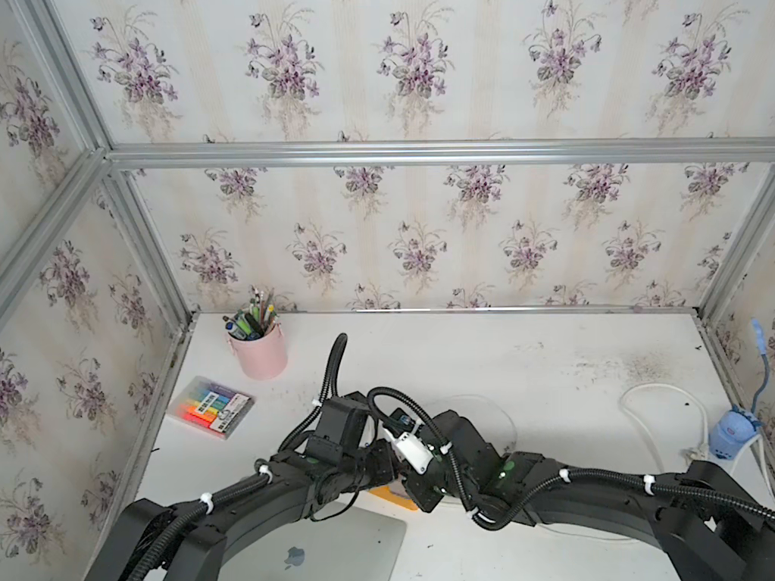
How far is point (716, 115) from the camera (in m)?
0.951
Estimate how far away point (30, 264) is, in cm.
74.5
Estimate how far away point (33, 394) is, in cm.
81.1
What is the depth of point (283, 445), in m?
0.720
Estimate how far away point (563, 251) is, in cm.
116.0
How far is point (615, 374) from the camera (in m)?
1.117
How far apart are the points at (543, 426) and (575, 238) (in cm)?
40.0
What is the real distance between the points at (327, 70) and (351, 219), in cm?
27.3
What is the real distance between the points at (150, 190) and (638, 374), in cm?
99.9
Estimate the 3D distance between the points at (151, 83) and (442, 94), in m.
0.466
